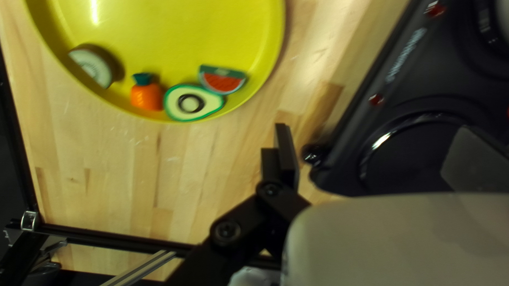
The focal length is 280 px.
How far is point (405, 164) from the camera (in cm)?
32.8
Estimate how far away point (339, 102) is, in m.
0.363
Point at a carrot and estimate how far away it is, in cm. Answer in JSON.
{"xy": [145, 90], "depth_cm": 31.7}
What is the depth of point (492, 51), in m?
0.260
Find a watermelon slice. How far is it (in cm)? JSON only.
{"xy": [221, 79], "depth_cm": 31.7}
